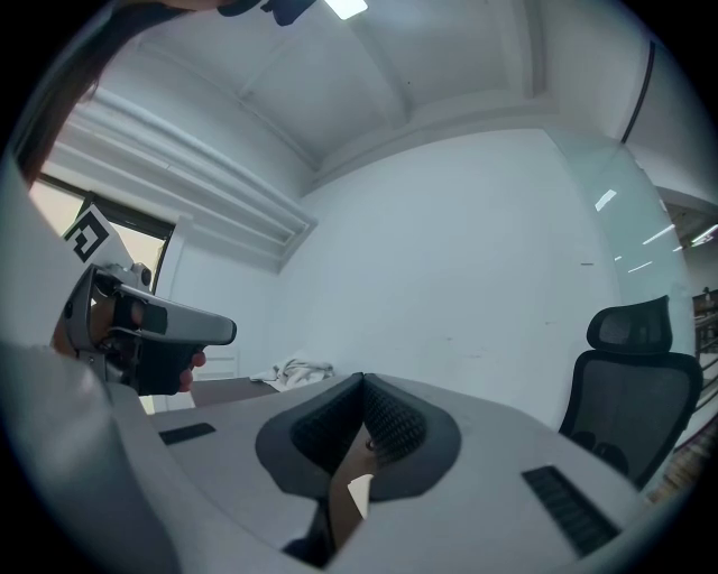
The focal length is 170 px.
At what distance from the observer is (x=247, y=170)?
3.296 ft

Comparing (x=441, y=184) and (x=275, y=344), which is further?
(x=275, y=344)

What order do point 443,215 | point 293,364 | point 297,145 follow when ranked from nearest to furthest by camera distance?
point 293,364
point 443,215
point 297,145

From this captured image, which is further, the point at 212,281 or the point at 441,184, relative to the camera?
the point at 212,281

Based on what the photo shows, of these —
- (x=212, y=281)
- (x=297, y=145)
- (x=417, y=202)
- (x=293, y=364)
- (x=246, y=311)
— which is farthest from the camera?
(x=297, y=145)

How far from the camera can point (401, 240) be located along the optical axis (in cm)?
112.6

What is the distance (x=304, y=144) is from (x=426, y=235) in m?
2.46

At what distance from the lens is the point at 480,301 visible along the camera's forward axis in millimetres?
791

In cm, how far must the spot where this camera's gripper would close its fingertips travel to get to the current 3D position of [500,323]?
95.0

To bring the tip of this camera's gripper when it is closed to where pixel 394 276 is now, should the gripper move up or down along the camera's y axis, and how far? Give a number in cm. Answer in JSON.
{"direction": "up", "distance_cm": 13.4}

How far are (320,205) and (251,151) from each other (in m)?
1.14

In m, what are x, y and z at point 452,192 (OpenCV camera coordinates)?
(0.635, -0.667, 0.999)

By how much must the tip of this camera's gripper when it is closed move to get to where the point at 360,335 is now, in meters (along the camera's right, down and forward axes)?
(0.008, 0.262, 1.009)

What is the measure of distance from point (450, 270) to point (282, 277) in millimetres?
1666

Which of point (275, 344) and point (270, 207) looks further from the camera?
point (275, 344)

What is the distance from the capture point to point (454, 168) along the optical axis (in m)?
1.02

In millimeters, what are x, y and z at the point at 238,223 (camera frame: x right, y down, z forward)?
(-1265, -677, 1483)

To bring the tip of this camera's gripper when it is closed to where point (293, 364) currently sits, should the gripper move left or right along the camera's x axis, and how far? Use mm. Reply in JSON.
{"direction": "left", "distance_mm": 359}

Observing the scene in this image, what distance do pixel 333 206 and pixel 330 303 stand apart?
100.1cm

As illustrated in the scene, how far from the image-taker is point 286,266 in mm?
1819

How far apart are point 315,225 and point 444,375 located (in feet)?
5.62

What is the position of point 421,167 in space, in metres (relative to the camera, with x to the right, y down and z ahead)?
(0.499, -0.997, 1.183)

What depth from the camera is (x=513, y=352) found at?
64.8 cm

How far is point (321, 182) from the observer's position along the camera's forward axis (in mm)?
2201

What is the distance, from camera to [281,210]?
146.5 centimetres

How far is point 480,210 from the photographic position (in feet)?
2.88

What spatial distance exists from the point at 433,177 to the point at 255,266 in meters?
1.90
